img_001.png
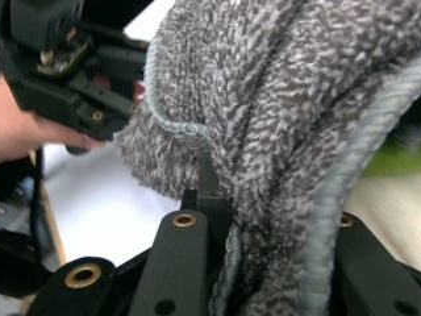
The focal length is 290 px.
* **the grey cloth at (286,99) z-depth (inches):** 2.7
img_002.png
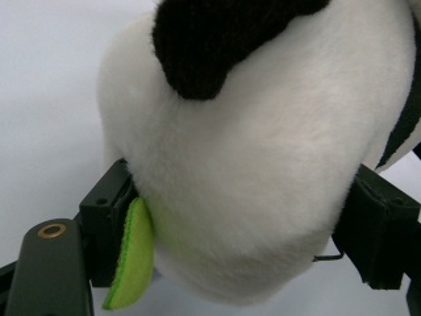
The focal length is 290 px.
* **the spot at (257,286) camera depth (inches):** 3.1
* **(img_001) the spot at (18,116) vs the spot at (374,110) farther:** spot at (18,116)
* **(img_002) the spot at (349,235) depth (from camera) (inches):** 3.2
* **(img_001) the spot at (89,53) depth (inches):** 8.1
